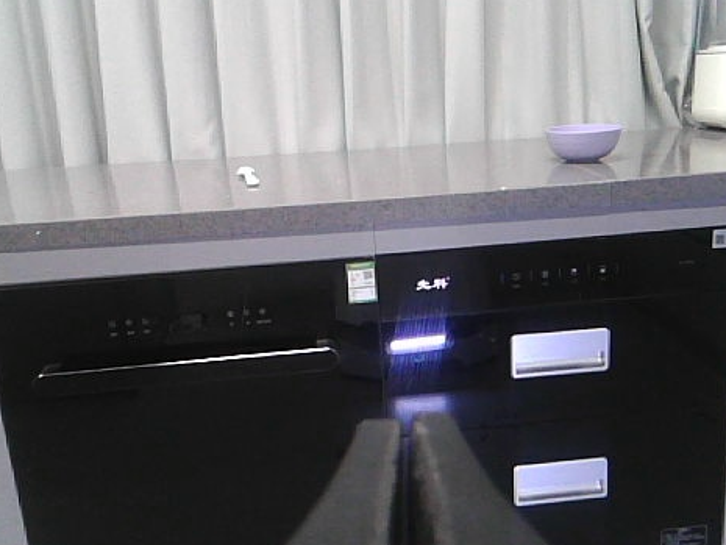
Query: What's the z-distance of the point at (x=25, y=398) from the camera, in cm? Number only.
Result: 121.0
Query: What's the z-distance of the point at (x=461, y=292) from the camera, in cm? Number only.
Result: 121.8
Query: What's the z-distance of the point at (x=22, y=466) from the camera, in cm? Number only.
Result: 123.8
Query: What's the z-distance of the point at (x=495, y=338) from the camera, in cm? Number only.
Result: 124.4
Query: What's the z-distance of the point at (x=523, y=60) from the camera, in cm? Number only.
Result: 175.6
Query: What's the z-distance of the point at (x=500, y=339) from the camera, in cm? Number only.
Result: 124.5
